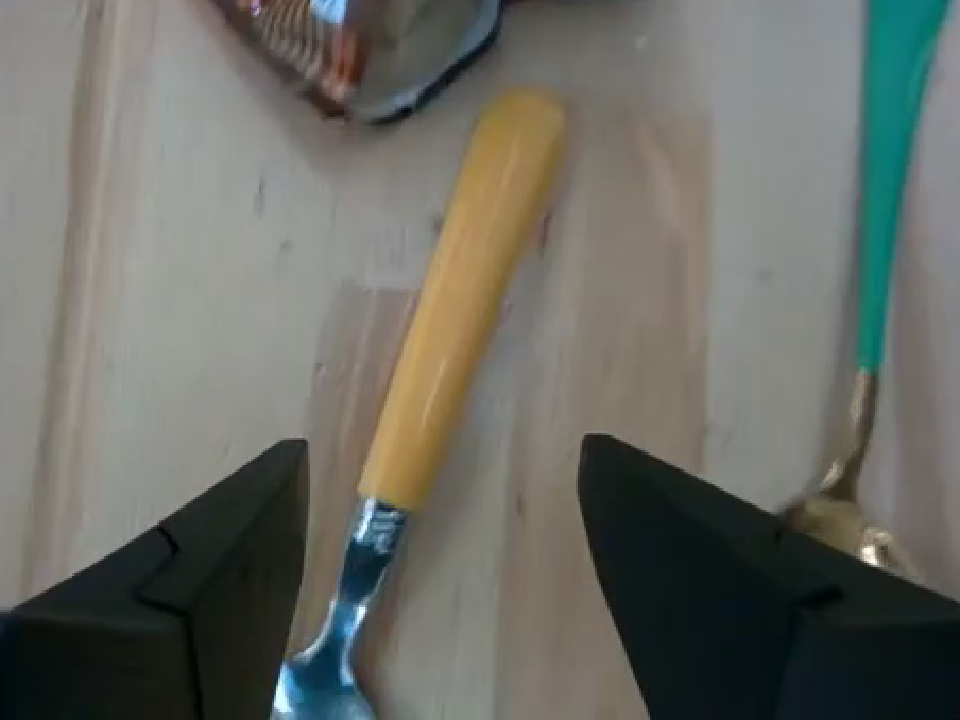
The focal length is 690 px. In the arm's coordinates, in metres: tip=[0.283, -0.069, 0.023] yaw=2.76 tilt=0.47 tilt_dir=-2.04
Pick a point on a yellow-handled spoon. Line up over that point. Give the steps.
Yellow-handled spoon: pixel (440, 360)
Where the gripper would land: (428, 456)
Gap right in the image ≈ 0.003 m
Gap up in the image ≈ 0.020 m
Image right, in the arm's axes = (cos(yaw), sin(yaw)) = (cos(2.76), sin(2.76)) = (-0.928, 0.372)
Image up, in the arm's axes = (-sin(yaw), cos(yaw)) = (-0.372, -0.928)
Move = gap right × image right + gap up × image up = 0.003 × (-0.928, 0.372) + 0.020 × (-0.372, -0.928) = (-0.010, -0.017) m
Target = tip + move = (0.283, -0.069) + (-0.010, -0.017) = (0.273, -0.086) m
Length of the move = √((-0.010)² + (-0.017)²) = 0.01972 m
Lined up before moving (within 0.02 m)? 0.01972 < 0.02, so yes
